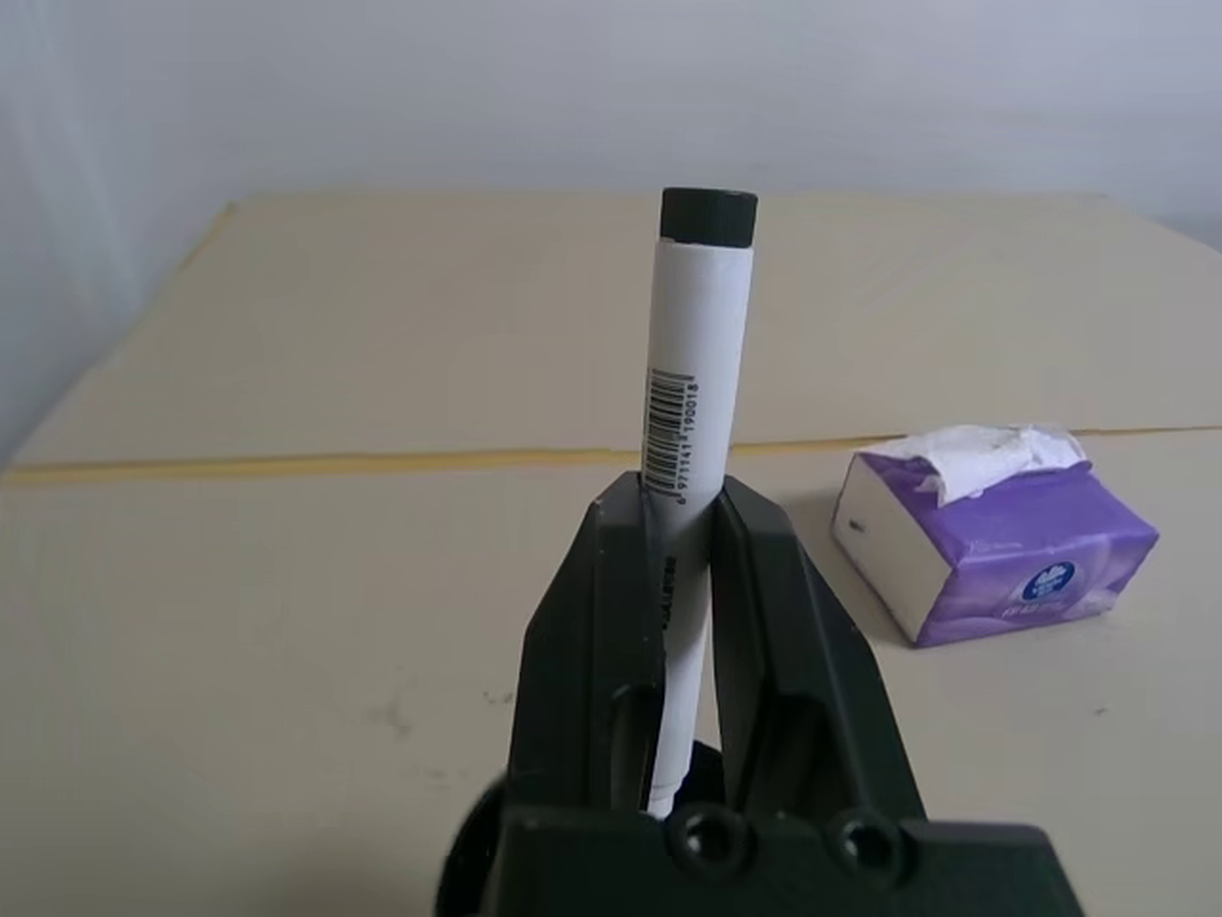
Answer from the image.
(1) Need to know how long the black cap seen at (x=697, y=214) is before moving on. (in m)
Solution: ~0.014m
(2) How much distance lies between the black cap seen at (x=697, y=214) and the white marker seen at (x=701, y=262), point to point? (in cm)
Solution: ~0.7cm
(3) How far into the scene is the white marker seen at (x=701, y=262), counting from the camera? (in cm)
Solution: ~10.9cm
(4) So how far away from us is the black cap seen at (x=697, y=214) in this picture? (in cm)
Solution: ~10.7cm
